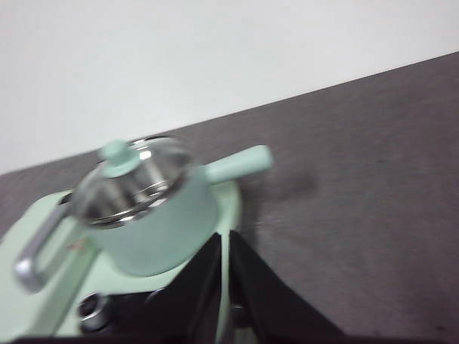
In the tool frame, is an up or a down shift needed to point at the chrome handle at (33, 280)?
The gripper should go down.
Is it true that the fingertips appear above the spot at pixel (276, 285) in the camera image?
Yes.
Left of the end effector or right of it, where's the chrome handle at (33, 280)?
Easy: left.
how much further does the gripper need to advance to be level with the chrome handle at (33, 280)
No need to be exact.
About 19 centimetres along the axis.
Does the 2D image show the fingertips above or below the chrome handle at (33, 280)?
In the 2D image, the fingertips are above the chrome handle at (33, 280).
